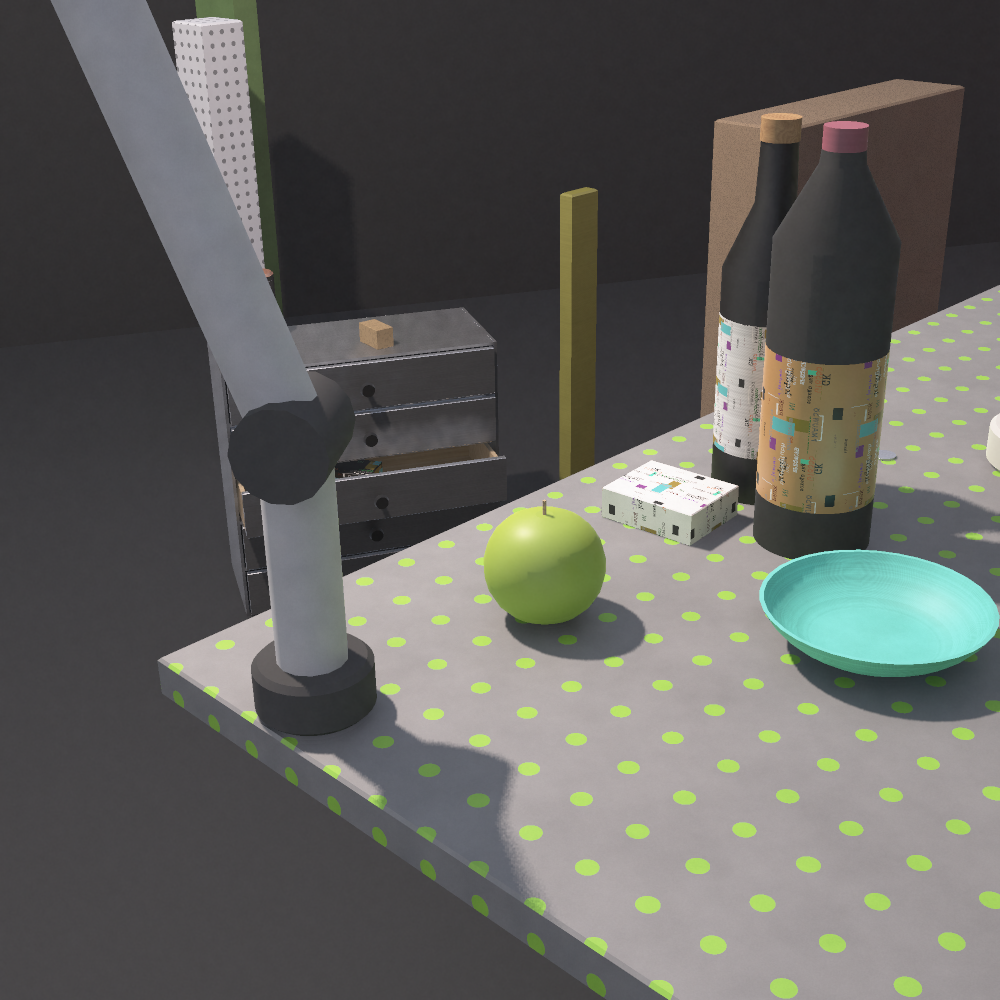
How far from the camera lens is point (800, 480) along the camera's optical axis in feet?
3.312

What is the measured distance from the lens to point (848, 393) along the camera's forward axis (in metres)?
0.976

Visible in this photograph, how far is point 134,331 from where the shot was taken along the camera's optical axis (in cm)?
429.8

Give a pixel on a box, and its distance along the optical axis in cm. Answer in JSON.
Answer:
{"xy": [670, 502], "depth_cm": 106.9}

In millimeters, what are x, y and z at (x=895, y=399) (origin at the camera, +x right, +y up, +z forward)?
(379, 96, 1332)

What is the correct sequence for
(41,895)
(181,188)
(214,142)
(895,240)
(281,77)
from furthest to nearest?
1. (281,77)
2. (214,142)
3. (41,895)
4. (895,240)
5. (181,188)

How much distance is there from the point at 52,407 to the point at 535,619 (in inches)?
121.16

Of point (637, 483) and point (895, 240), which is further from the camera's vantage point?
point (637, 483)

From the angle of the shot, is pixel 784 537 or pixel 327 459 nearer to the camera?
pixel 327 459

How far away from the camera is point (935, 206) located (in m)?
2.674

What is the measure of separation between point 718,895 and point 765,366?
43.4 centimetres

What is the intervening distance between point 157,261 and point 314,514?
363.9 centimetres

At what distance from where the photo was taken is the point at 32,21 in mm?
3866

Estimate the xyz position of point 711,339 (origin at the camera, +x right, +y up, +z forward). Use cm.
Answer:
(38.0, 28.8, 249.7)

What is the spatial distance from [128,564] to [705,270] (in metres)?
2.583

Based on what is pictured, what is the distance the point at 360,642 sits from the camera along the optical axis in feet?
2.859

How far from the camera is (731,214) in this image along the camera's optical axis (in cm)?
238.0

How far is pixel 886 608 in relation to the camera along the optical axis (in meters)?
0.959
